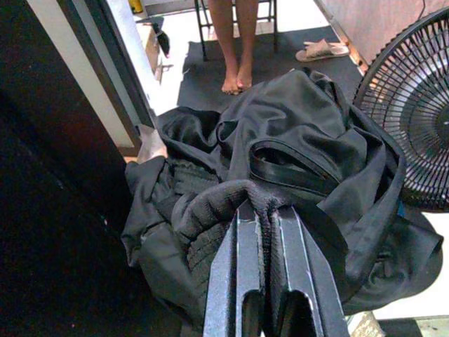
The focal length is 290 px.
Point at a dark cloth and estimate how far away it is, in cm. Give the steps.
Position in the image: (290, 144)
Edges: (128, 255), (404, 167)
Span in the image = sqrt((404 - 128)^2 + (255 - 167)^2) = 290 px
Actual span ≈ 30.9 cm
Depth = focal length * actual span / span in the image = 290 * 30.9 / 290 = 30.9 cm
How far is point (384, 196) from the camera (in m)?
0.27
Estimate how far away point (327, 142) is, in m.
0.30
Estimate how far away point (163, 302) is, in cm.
31.6
